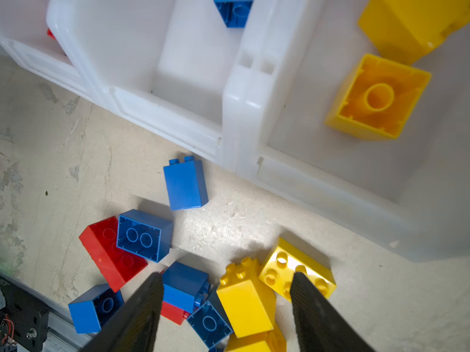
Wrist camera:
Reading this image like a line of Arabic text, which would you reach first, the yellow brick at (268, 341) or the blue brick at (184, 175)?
The yellow brick

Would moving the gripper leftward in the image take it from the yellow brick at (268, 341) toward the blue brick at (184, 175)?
Yes

